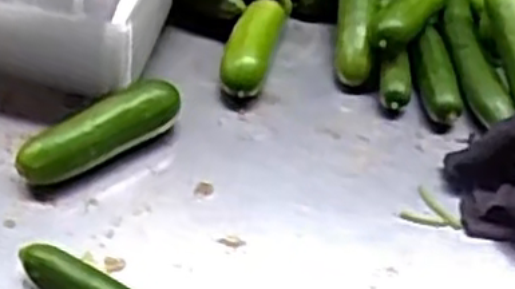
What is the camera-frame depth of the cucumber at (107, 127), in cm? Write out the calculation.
Edges: (18, 174), (178, 90)
Real size across the view ≈ 11.9 cm
Apparent size = √((178 − 18)² + (174 − 90)²) = 181 px
Focal length ≈ 910 px
Depth = focal length × real size ÷ apparent size = 910 × 11.9 ÷ 181 = 59.8 cm
